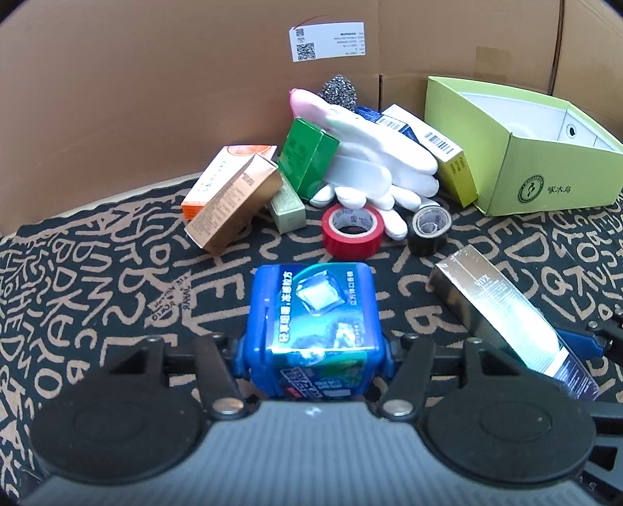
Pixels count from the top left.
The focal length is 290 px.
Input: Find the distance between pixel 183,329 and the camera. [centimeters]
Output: Close to 17.7 cm.
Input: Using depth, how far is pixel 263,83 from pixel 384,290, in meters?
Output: I'd say 0.241 m.
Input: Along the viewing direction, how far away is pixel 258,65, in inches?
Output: Looks like 9.9 in.
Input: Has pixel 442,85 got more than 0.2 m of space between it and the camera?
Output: Yes
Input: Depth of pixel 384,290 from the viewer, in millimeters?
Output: 191 mm, roughly.
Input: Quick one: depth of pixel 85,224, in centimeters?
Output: Maybe 26.9 cm.
